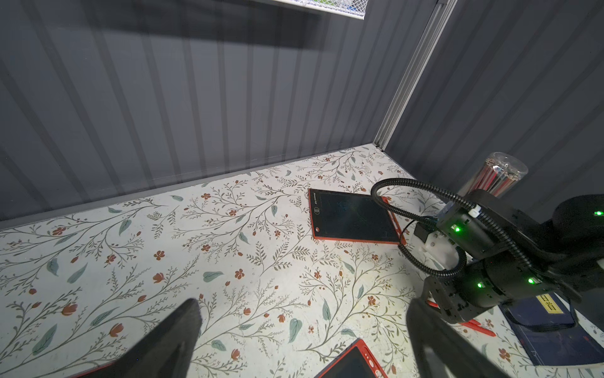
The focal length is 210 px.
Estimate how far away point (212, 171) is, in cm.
54.3
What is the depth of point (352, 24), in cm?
48.6
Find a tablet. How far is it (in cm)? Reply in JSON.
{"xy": [347, 217], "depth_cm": 51.2}
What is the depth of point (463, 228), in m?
0.259
